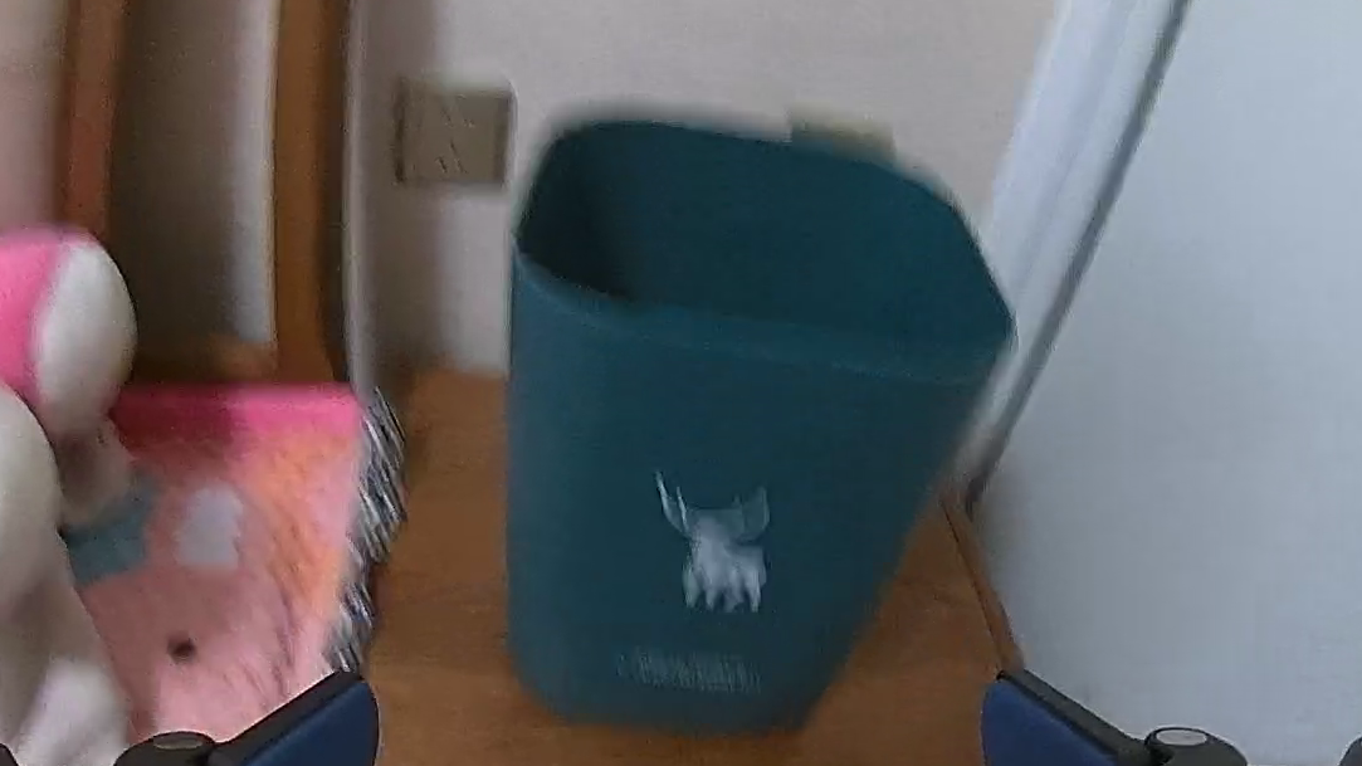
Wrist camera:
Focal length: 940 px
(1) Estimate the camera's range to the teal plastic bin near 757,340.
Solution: 326 mm
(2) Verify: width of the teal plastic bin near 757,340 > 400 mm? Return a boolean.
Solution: false
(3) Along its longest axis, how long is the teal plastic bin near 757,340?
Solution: 327 mm
